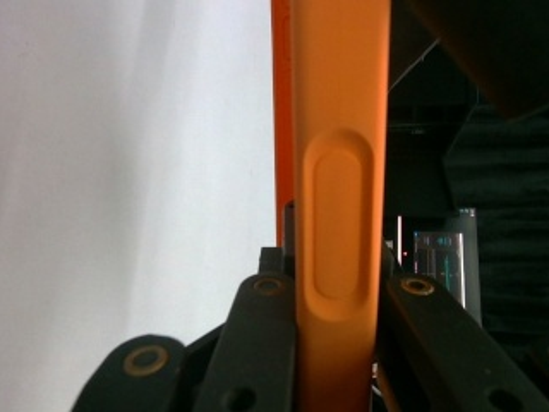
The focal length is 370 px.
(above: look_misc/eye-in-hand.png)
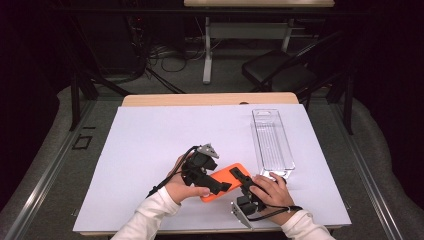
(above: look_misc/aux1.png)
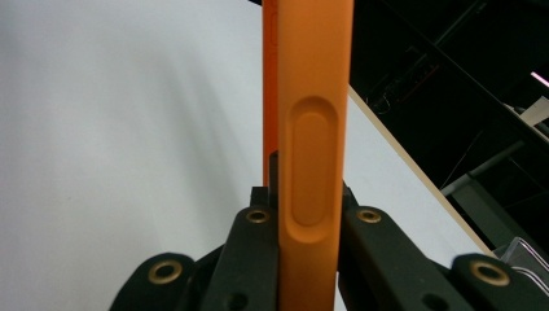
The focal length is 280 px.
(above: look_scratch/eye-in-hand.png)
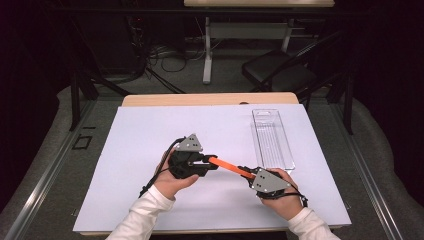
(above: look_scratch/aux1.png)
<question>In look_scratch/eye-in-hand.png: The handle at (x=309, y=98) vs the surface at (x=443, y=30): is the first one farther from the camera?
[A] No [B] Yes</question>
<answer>A</answer>
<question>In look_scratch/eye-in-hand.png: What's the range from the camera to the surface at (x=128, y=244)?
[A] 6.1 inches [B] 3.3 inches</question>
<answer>A</answer>
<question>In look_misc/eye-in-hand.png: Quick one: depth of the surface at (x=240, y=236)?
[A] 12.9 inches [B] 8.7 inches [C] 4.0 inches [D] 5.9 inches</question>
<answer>A</answer>
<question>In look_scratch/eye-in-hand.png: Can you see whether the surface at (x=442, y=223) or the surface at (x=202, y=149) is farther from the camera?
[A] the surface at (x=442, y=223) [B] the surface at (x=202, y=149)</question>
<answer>A</answer>
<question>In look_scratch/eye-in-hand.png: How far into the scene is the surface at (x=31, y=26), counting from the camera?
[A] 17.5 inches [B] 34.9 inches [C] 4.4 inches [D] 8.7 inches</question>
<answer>D</answer>
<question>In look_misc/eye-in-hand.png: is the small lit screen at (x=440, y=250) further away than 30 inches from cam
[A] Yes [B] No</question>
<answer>A</answer>
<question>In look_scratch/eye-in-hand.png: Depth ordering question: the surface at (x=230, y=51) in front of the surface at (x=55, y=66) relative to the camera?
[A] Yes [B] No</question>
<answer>B</answer>
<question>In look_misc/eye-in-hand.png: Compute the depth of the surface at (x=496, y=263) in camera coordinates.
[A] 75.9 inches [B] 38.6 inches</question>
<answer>A</answer>
